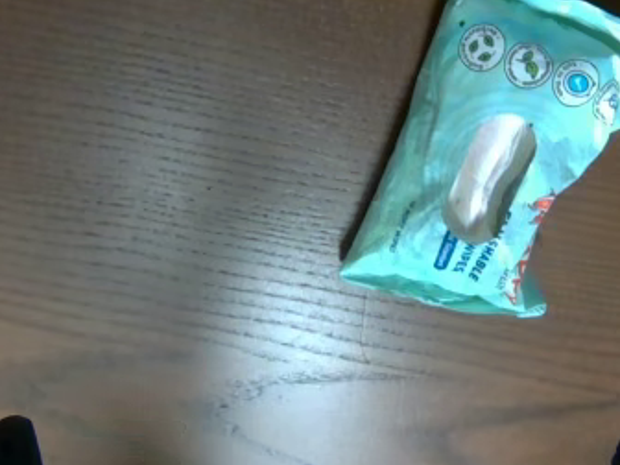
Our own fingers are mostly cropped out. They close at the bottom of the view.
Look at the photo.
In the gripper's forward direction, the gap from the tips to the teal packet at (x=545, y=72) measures 11.4 cm.
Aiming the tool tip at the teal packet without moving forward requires 6.7 cm to the right and 3.8 cm up.
